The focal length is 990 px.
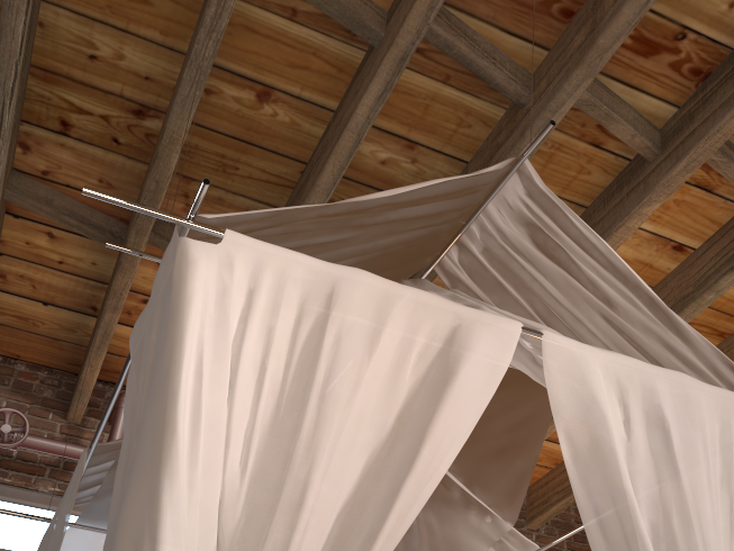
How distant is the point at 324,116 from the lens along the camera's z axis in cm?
402

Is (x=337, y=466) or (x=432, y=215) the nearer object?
(x=337, y=466)

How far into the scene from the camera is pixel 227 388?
214 cm

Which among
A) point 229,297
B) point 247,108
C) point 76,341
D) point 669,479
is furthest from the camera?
point 76,341

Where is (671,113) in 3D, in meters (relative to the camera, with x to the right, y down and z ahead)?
(1.18, -0.63, 3.83)

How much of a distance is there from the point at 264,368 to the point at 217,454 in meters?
0.23

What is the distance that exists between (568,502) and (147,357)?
4.28 meters

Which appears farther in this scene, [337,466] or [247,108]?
[247,108]

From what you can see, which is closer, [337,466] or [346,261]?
[337,466]

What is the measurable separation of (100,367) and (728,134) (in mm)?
3238

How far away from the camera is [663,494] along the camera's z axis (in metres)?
2.44

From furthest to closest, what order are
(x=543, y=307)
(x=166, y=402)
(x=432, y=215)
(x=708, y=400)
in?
(x=543, y=307), (x=432, y=215), (x=708, y=400), (x=166, y=402)

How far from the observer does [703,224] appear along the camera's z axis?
4.31 metres

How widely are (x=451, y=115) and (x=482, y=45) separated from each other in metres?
0.39

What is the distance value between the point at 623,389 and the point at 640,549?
448 millimetres

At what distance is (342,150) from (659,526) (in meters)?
1.94

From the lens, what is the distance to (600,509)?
236 centimetres

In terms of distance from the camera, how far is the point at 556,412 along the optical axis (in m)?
2.46

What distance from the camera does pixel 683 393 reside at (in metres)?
2.60

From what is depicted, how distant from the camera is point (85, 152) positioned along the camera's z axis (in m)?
4.31

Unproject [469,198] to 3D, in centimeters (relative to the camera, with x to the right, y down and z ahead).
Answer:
(30, -23, 295)

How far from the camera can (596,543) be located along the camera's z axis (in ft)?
7.71

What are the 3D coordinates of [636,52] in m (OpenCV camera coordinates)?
(0.98, -0.81, 3.63)
